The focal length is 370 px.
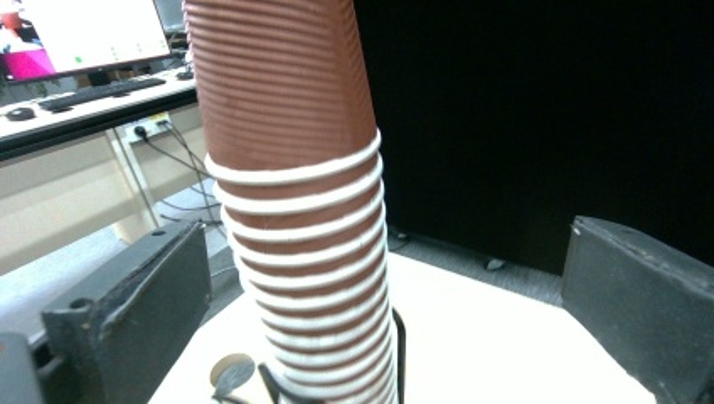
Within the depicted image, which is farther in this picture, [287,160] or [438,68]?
[438,68]

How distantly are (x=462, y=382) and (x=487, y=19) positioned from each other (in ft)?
2.034

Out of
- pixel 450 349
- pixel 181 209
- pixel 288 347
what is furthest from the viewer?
pixel 181 209

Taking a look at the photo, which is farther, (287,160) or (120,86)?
(120,86)

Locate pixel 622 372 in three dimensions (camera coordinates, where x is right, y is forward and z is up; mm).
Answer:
(245, 335, -158)

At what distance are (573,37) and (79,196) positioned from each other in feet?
4.982

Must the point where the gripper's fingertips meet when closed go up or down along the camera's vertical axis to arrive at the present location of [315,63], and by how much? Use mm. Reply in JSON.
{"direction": "up", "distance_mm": 62}

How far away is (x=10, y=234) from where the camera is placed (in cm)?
115.9

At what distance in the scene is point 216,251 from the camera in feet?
5.519

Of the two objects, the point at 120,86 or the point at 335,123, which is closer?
the point at 335,123

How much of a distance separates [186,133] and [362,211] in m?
1.525

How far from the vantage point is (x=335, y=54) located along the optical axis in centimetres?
14.7

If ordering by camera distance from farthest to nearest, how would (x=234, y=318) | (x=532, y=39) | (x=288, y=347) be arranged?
(x=532, y=39) > (x=234, y=318) > (x=288, y=347)

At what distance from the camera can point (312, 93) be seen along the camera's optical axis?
0.478ft

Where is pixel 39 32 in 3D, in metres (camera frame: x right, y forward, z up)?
(-1.162, 1.331, 0.622)

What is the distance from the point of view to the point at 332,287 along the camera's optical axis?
0.183 meters

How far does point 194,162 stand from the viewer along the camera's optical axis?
5.087ft

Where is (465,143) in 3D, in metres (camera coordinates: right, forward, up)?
(0.245, 0.824, 0.132)

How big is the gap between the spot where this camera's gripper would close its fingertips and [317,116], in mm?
61

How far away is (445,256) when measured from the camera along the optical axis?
1507 mm

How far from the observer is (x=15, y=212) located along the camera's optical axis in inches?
45.49

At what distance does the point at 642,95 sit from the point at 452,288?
484 millimetres

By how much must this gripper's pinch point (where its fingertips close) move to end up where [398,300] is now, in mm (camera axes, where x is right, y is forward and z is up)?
(41, 332, -112)

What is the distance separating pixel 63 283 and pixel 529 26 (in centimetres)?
202.1

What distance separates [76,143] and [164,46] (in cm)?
66.4

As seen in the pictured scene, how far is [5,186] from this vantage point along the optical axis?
3.683 ft

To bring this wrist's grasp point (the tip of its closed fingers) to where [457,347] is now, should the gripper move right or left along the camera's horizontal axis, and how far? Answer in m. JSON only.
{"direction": "right", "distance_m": 0.095}
